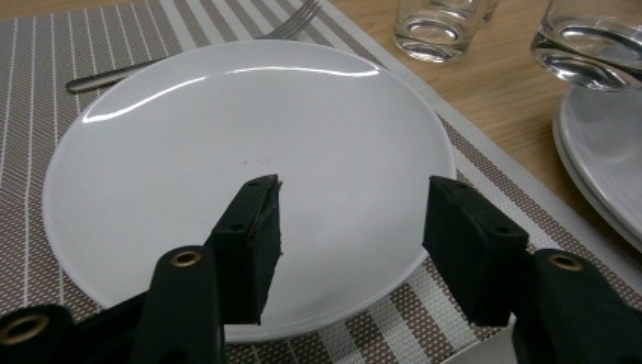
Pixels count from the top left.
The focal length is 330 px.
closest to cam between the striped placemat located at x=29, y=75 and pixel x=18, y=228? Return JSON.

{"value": "pixel x=18, y=228"}

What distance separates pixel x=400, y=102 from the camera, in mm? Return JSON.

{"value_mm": 205}

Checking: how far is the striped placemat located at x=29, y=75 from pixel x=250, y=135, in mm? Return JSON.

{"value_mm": 174}

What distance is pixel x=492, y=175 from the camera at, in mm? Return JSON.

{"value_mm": 190}

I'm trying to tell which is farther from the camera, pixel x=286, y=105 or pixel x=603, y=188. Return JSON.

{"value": "pixel x=286, y=105"}

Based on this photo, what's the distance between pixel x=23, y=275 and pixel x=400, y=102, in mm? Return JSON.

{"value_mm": 209}

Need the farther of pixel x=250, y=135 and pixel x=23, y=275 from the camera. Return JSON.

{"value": "pixel x=250, y=135"}

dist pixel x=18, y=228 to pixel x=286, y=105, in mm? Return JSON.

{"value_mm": 151}

